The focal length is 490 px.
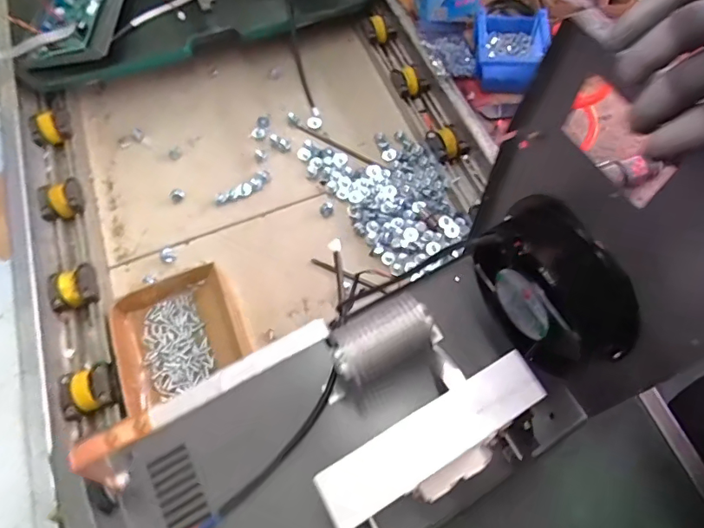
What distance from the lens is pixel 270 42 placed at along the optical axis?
3.018 feet

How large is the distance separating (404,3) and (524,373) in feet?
2.458

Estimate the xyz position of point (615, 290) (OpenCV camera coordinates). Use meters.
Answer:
(0.218, 0.022, 0.381)

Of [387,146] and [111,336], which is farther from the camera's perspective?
[387,146]

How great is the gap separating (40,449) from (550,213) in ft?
1.938

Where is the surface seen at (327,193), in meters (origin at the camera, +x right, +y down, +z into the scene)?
(-0.035, -0.112, 0.780)

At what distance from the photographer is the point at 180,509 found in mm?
512

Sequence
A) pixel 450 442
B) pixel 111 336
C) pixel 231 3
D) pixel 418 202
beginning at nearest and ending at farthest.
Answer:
pixel 450 442 < pixel 111 336 < pixel 418 202 < pixel 231 3

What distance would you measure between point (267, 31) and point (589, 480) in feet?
2.750

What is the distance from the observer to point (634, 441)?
0.505 metres

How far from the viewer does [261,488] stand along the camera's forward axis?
51.3cm

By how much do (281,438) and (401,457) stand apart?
183mm

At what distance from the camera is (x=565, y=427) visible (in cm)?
51.2

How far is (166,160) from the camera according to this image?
2.780 feet

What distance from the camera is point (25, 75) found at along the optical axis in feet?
2.708

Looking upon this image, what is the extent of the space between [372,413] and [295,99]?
22.37 inches

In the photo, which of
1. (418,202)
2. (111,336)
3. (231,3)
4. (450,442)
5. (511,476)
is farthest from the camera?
(231,3)

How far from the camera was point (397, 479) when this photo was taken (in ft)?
1.258

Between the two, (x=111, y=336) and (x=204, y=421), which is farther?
(x=111, y=336)

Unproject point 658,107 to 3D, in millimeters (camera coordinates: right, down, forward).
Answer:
(165, -84, 241)

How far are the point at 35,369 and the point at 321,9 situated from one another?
70.3 centimetres

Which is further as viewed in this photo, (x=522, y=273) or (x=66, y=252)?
(x=66, y=252)

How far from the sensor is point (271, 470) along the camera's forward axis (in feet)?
1.711
